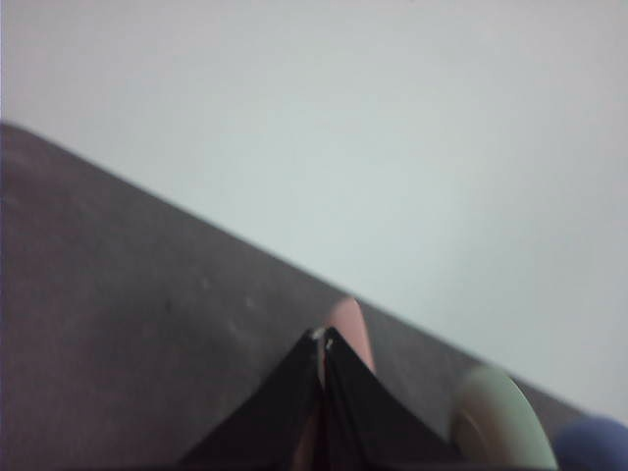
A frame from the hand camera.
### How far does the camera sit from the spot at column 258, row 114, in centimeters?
69.0 cm.

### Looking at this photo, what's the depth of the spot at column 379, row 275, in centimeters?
80.3 cm.

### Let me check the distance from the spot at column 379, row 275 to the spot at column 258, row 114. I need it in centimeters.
34.8 cm.

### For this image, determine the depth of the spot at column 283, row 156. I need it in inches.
28.2 in.

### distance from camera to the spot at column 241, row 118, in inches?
27.2 in.

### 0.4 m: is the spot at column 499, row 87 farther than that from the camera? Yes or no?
Yes.

